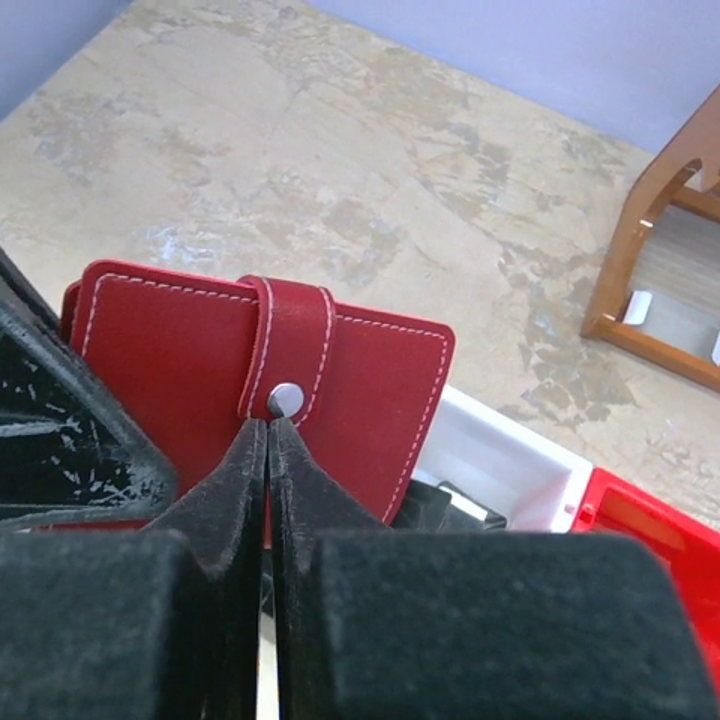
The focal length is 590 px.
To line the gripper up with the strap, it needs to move 7 millimetres right.
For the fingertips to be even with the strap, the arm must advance 17 millimetres.
